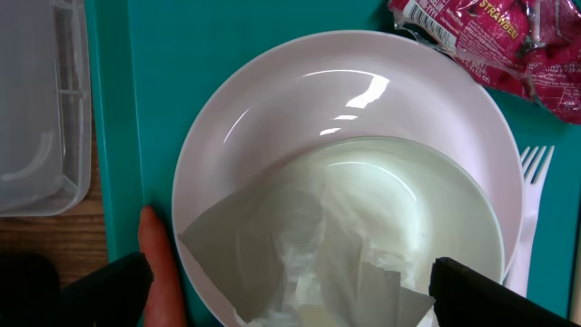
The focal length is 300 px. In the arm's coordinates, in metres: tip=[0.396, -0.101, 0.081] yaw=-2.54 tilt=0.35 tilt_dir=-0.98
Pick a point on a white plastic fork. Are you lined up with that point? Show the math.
White plastic fork: at (517, 276)
Where the gripper would land: (289, 210)
Gap right in the image ≈ 0.135 m
Gap up in the image ≈ -0.039 m
Image right, in the arm's axes = (cos(yaw), sin(yaw)) = (cos(-2.54), sin(-2.54)) = (-0.824, -0.566)
Image up, in the arm's axes = (-sin(yaw), cos(yaw)) = (0.566, -0.824)
Move = gap right * image right + gap up * image up = 0.135 * (-0.824, -0.566) + (-0.039) * (0.566, -0.824) = (-0.133, -0.044) m
Target = tip + move = (0.396, -0.101) + (-0.133, -0.044) = (0.263, -0.145) m
Length of the move = sqrt((-0.133)^2 + (-0.044)^2) = 0.140 m
Lined up (within 0.02 m)? 0.140 >= 0.02, so no
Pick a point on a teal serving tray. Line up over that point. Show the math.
Teal serving tray: at (170, 45)
Where the gripper would land: (289, 210)
Gap right in the image ≈ -0.068 m
Gap up in the image ≈ 0.092 m
Image right, in the arm's axes = (cos(yaw), sin(yaw)) = (cos(-2.54), sin(-2.54)) = (-0.824, -0.566)
Image up, in the arm's axes = (-sin(yaw), cos(yaw)) = (0.566, -0.824)
Move = gap right * image right + gap up * image up = -0.068 * (-0.824, -0.566) + 0.092 * (0.566, -0.824) = (0.108, -0.037) m
Target = tip + move = (0.396, -0.101) + (0.108, -0.037) = (0.504, -0.138) m
Length of the move = sqrt(0.108^2 + (-0.037)^2) = 0.114 m
Already lined up (within 0.02 m)? 0.114 >= 0.02, so no
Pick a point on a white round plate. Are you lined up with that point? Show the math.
White round plate: at (343, 84)
Where the gripper would land: (289, 210)
Gap right in the image ≈ 0.029 m
Gap up in the image ≈ 0.070 m
Image right, in the arm's axes = (cos(yaw), sin(yaw)) = (cos(-2.54), sin(-2.54)) = (-0.824, -0.566)
Image up, in the arm's axes = (-sin(yaw), cos(yaw)) = (0.566, -0.824)
Move = gap right * image right + gap up * image up = 0.029 * (-0.824, -0.566) + 0.070 * (0.566, -0.824) = (0.016, -0.074) m
Target = tip + move = (0.396, -0.101) + (0.016, -0.074) = (0.412, -0.175) m
Length of the move = sqrt(0.016^2 + (-0.074)^2) = 0.076 m
Lined up (within 0.02 m)? 0.076 >= 0.02, so no
